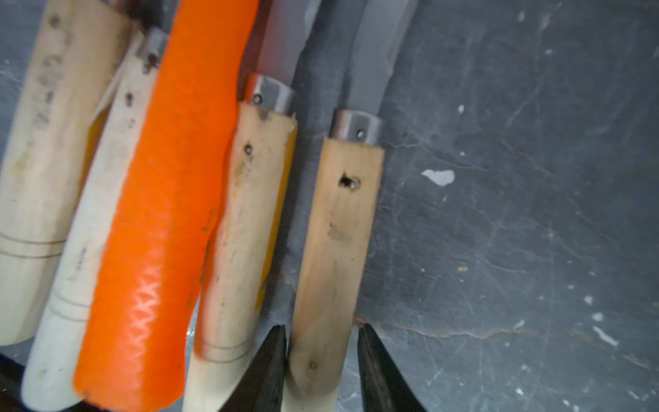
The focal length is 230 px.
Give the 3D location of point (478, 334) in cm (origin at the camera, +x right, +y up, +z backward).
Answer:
(6.8, -5.3, -10.1)

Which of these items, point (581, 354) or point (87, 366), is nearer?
point (87, 366)

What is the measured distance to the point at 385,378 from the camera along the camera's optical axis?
0.066 meters

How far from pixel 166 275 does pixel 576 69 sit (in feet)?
0.463

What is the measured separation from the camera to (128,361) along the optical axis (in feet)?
0.216

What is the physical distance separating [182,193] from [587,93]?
132mm

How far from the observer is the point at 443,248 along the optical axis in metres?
0.093

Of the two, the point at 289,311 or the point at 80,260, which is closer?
the point at 80,260

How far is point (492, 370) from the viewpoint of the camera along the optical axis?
105mm

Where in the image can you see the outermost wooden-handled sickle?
(336, 232)

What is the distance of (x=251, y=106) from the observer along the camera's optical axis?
0.224 feet

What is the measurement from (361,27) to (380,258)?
7.8 centimetres

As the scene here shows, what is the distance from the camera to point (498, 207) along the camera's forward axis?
8.7 cm

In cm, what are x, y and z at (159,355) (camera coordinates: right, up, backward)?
(-4.9, -4.2, -6.9)

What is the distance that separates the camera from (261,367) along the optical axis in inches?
2.84

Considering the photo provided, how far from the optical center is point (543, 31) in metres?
0.073
